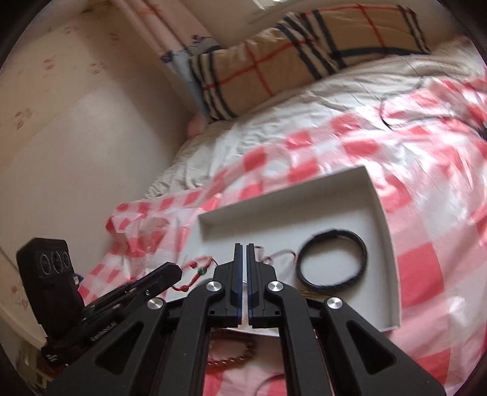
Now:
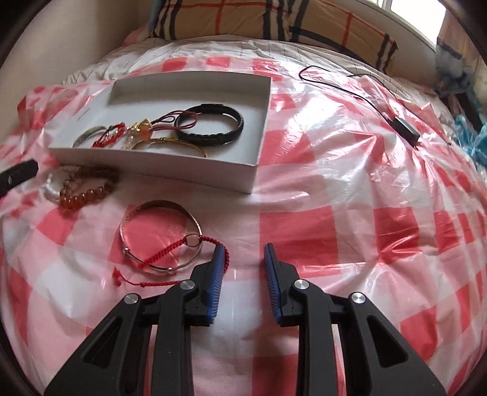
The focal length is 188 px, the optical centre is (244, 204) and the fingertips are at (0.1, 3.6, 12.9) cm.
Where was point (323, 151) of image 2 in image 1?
[452, 272]
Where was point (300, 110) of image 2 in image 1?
[418, 201]
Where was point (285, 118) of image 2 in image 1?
[408, 224]
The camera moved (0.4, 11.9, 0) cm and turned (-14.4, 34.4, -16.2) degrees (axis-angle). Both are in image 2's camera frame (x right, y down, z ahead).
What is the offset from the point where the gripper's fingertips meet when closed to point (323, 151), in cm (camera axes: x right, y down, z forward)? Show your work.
In image 1: (452, 272)
Lens distortion: too large to triangulate
Depth ≈ 17.3 cm
Right of the camera ≈ 8.0 cm
Down from the camera ≈ -5.3 cm
Offset = (right, down, depth) − fingertips = (8.0, -5.3, 17.3) − (0.1, 3.6, 12.9) = (7.9, -8.9, 4.4) cm
Would the fingertips close on that exact spot? no
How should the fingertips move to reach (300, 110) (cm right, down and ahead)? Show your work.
In image 1: (418, 201)
Lens distortion: too large to triangulate
Depth ≈ 22.6 cm
Right of the camera ≈ 7.8 cm
Down from the camera ≈ -12.8 cm
Offset = (right, down, depth) − fingertips = (7.8, -12.8, 22.6) − (0.1, 3.6, 12.9) = (7.7, -16.4, 9.7) cm
Would the fingertips close on that exact spot? no
